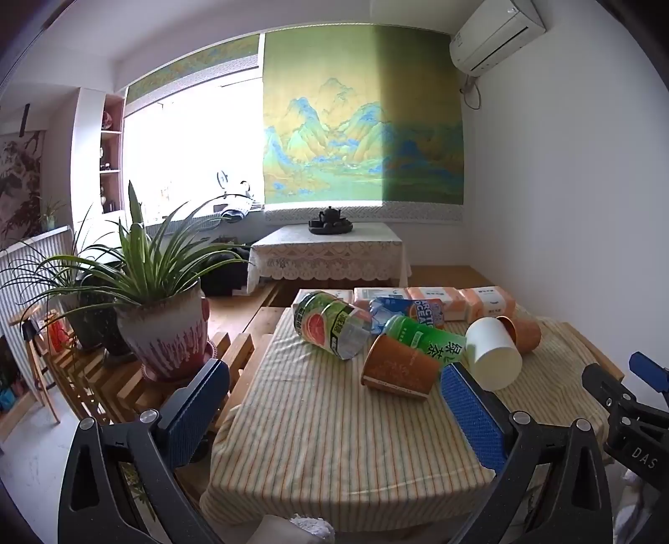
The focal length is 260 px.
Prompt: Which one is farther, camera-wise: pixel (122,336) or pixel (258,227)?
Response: pixel (258,227)

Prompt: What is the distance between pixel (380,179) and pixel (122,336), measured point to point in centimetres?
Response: 173.2 centimeters

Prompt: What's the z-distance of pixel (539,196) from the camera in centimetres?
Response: 93.0 centimeters

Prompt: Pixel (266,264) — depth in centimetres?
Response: 120.2 centimeters

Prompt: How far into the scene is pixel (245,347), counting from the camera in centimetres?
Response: 47.0 centimeters

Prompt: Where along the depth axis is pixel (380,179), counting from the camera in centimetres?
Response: 167.5 centimeters

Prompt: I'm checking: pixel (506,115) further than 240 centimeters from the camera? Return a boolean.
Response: false

